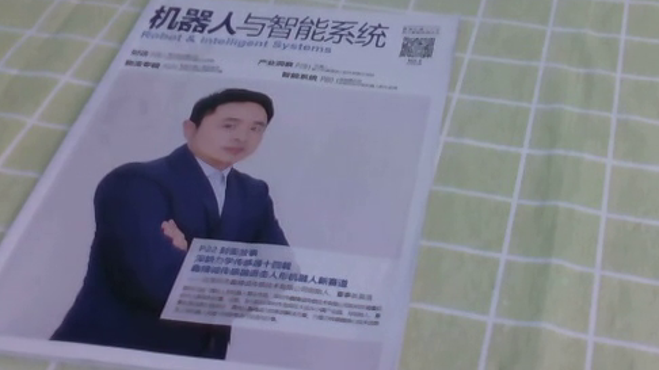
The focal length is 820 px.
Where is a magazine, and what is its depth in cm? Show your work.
Position in the image: (220, 222)
Edges: (51, 162), (425, 209)
Apparent span = sqrt((425 - 51)**2 + (209 - 162)**2) = 377 px
Physical span ~ 21.3 cm
Depth = focal length * physical span / apparent span = 820 * 21.3 / 377 = 46.3 cm
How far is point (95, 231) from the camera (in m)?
0.433
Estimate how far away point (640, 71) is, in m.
0.515
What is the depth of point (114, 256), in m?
0.421
